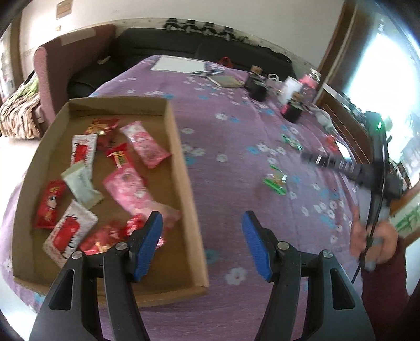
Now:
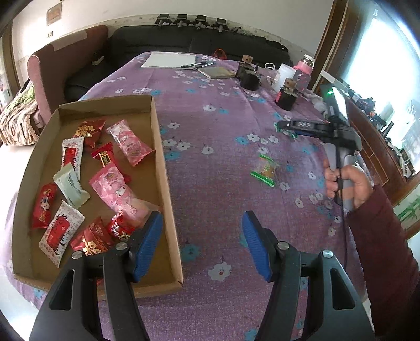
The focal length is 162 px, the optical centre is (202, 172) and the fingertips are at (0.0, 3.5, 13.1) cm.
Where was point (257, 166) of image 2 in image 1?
[267, 175]
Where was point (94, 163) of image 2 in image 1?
[108, 163]
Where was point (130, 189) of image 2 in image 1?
[149, 192]
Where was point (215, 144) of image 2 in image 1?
[228, 152]
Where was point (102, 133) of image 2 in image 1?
[116, 132]
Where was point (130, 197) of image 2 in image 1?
[149, 200]
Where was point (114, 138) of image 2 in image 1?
[128, 139]
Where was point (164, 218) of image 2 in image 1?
[184, 223]
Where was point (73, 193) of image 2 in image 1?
[85, 192]
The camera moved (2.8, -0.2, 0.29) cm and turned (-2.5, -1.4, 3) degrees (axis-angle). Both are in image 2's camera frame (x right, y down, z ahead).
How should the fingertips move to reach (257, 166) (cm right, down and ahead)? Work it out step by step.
In image 1: (267, 175)
Lens distortion: too large to triangulate
Depth by eye ~ 25.4 cm
Right of the camera ~ 8.9 cm
Down from the camera ~ -1.0 cm
From the fingertips = (right, down, depth) - fingertips = (8.9, -1.0, 25.4) - (0.0, 3.5, 13.1) = (8.9, -4.5, 12.3) cm
If I closed now, would that point be between the fingertips? no
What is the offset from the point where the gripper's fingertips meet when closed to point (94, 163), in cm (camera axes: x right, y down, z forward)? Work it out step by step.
In image 1: (108, 163)
Lens distortion: too large to triangulate
Depth by eye ~ 18.8 cm
Right of the camera ~ -14.8 cm
Down from the camera ~ -1.2 cm
From the fingertips = (right, down, depth) - fingertips = (-14.8, -1.2, 18.8) - (0.0, 3.5, 13.1) = (-14.8, -4.7, 5.7) cm
If I closed now, would that point be between the fingertips? no
